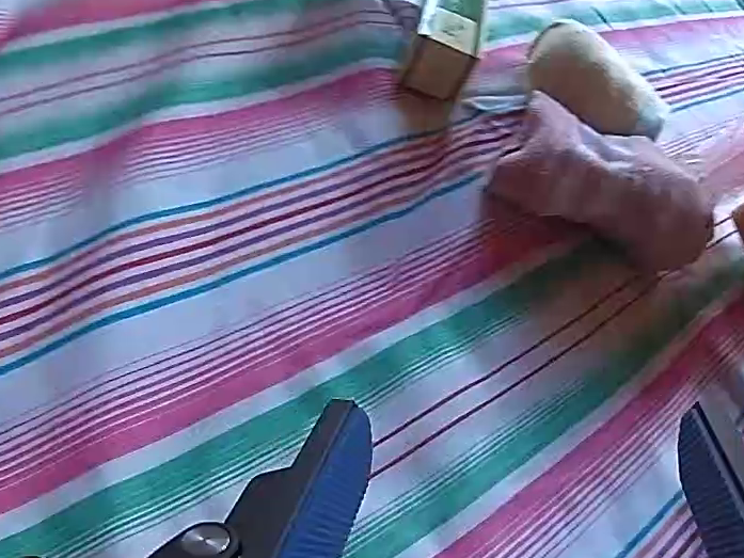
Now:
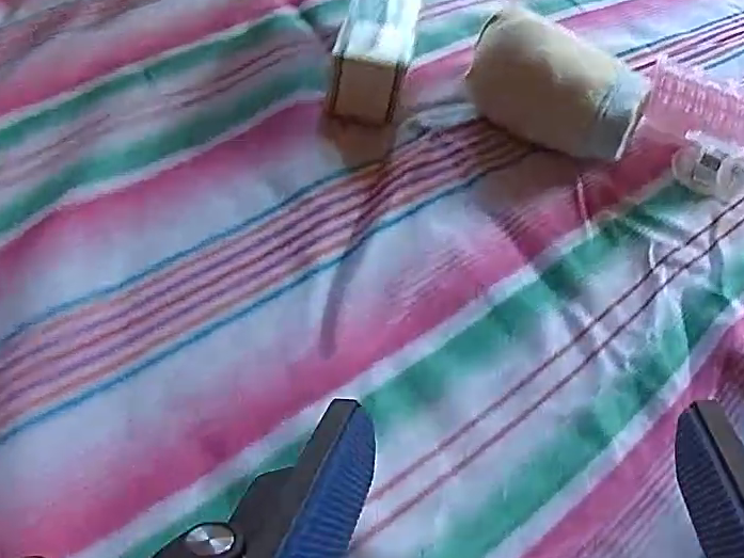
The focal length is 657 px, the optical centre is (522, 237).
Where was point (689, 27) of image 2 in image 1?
[697, 59]
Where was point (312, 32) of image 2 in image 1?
[382, 3]
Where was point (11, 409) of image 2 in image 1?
[100, 300]
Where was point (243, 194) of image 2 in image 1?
[322, 141]
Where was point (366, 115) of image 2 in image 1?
[433, 90]
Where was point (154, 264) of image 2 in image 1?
[241, 189]
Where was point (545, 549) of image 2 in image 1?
[557, 473]
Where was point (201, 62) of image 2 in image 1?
[281, 11]
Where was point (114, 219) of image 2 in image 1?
[204, 142]
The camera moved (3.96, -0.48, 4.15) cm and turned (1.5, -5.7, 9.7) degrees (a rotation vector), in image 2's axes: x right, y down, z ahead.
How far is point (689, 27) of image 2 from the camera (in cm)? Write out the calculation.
Same point in image 1: (697, 59)
Lens distortion: too large to triangulate
Depth by eye ≈ 37.7 cm
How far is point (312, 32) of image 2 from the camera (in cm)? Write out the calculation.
Same point in image 1: (382, 3)
Lens distortion: too large to triangulate
Depth by eye ≈ 28.6 cm
